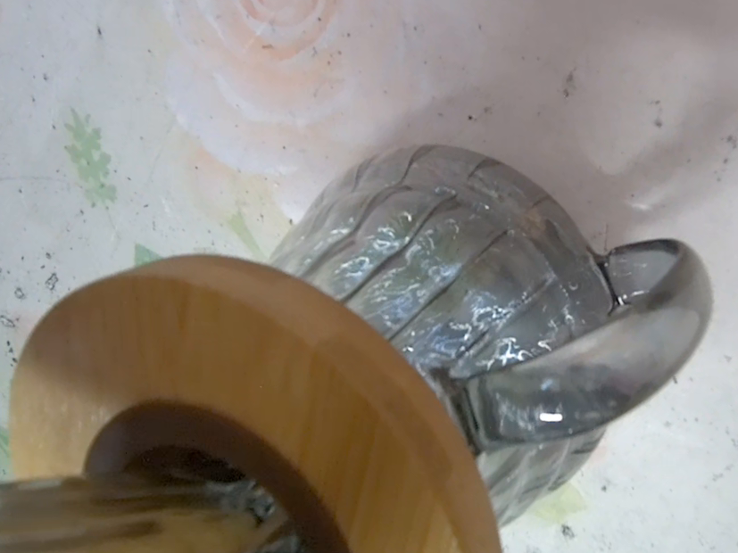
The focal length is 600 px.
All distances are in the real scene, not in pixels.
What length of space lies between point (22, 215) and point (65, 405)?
20.9cm

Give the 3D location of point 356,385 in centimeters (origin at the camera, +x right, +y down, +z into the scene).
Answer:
(-0.1, 1.5, 8.8)

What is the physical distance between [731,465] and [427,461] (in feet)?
0.440

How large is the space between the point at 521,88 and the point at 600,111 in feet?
0.080

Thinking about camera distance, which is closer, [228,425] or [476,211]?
[228,425]

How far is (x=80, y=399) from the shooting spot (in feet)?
0.397

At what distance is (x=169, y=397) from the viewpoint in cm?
10.8

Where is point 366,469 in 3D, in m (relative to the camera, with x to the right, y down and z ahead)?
(0.001, 0.026, 0.091)

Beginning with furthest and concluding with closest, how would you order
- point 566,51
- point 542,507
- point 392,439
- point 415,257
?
point 542,507
point 566,51
point 415,257
point 392,439

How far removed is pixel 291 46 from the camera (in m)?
0.210

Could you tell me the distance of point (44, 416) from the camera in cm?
12.9

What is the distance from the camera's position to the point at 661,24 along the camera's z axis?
0.477 feet

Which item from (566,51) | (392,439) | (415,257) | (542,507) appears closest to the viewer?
(392,439)

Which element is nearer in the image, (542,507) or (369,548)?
(369,548)

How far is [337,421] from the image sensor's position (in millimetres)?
91

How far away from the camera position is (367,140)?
0.205 m

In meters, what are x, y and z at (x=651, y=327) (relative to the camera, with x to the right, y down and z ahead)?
(0.049, 0.009, 0.097)

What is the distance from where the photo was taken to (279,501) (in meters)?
0.102

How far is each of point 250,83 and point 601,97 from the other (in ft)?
0.400

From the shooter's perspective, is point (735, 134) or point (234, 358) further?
point (735, 134)

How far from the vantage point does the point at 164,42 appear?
23.8 cm

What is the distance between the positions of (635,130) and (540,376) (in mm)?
92

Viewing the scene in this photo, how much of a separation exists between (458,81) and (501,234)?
5.9 cm
